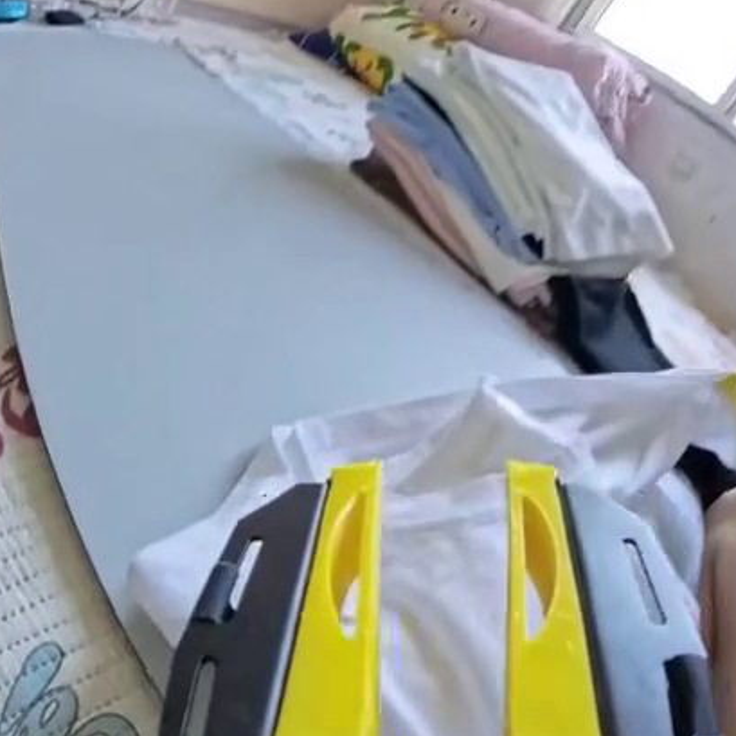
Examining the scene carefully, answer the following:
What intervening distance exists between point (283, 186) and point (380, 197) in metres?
0.192

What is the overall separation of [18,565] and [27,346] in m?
0.145

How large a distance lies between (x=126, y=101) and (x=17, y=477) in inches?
27.22

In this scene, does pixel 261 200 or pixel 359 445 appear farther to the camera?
pixel 261 200

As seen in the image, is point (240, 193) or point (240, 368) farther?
point (240, 193)

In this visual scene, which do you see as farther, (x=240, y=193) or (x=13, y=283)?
(x=240, y=193)

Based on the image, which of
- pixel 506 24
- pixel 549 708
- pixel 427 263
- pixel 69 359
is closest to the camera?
pixel 549 708

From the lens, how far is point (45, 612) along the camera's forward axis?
0.192m

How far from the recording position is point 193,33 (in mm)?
1409

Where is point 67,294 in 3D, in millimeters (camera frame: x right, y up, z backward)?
(-219, 60, -339)

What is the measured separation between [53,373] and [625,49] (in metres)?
2.506

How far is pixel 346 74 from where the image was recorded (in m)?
1.705

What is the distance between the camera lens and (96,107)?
0.652m

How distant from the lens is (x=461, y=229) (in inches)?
27.41

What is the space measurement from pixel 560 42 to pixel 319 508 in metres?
1.838

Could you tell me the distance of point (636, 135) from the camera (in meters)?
1.727

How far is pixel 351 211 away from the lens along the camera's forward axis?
25.88 inches

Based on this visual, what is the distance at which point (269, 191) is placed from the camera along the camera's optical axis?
23.86 inches

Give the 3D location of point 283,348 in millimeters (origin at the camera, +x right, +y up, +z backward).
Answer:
(-63, 16, -378)

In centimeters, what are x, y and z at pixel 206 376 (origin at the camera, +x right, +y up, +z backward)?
(-10.6, -0.4, -32.6)

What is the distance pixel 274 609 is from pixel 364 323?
381 mm

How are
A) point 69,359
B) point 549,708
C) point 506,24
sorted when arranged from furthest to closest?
point 506,24 > point 69,359 > point 549,708

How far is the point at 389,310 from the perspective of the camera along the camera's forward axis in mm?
489
